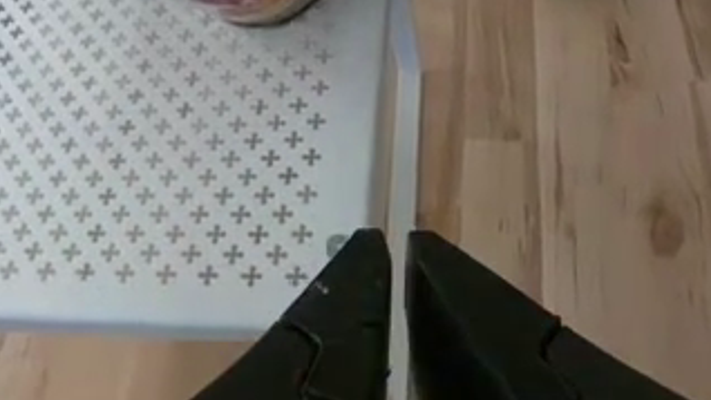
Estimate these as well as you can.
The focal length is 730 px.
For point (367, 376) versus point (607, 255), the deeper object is point (607, 255).
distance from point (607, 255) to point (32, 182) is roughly 29 centimeters
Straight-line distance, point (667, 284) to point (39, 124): 32 centimeters.
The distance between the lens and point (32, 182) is 29 centimeters.
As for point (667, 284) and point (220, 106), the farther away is point (667, 284).
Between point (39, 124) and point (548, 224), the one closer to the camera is point (39, 124).
